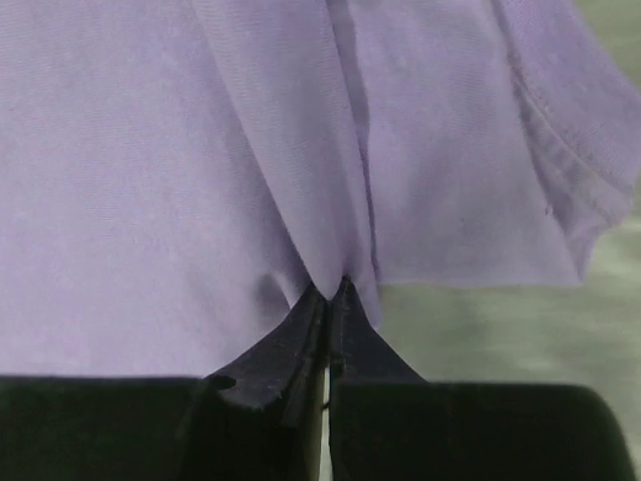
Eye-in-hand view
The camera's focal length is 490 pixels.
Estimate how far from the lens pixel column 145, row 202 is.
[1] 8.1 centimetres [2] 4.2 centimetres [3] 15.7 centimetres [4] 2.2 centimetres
3
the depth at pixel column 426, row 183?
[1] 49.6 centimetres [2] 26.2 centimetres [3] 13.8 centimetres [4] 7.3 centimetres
3
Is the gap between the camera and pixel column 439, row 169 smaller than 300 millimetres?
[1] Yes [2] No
1
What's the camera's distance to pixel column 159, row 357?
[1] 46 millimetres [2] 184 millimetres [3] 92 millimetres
2
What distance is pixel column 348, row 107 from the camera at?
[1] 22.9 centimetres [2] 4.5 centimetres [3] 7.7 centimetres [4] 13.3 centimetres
4
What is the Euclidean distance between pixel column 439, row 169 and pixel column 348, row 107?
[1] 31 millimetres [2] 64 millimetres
1
